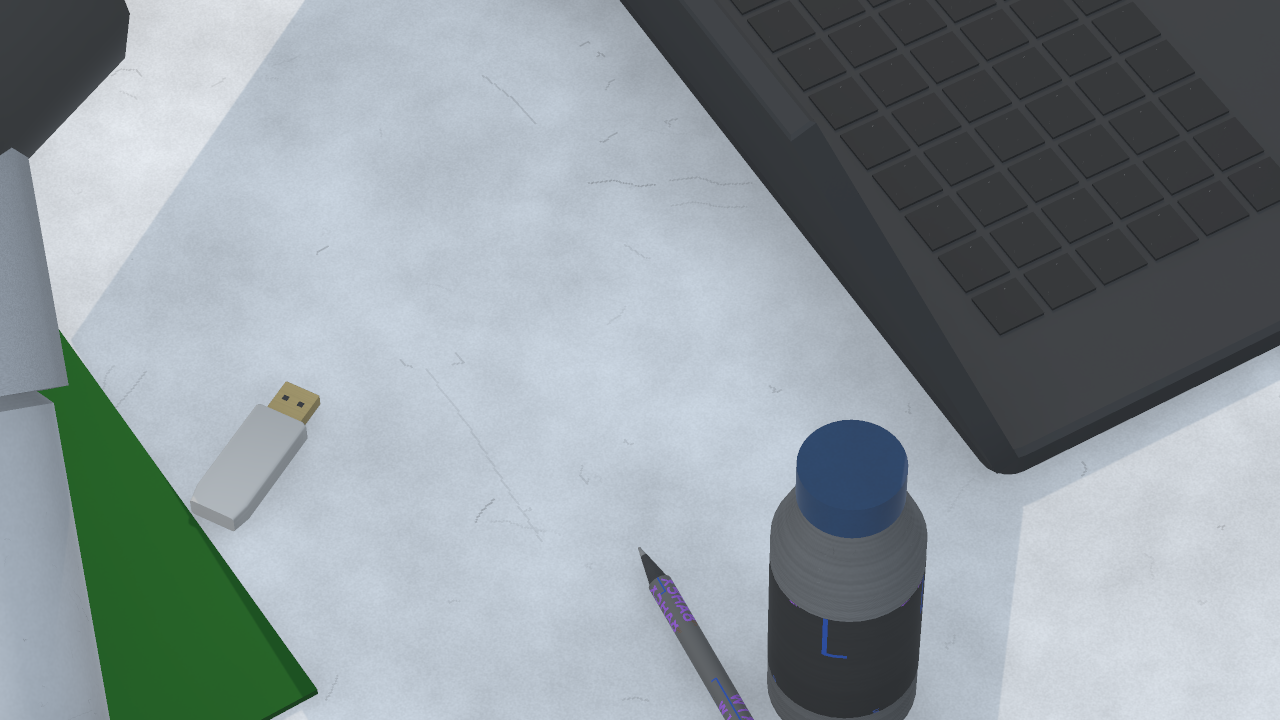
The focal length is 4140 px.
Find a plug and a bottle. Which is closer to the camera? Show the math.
Plug: at (255, 458), depth ≈ 123.6 cm
Bottle: at (846, 580), depth ≈ 111.9 cm
Depths: 111.9 < 123.6
Answer: bottle
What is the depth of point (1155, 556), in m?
1.220
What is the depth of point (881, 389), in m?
1.259
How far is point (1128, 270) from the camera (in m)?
1.269
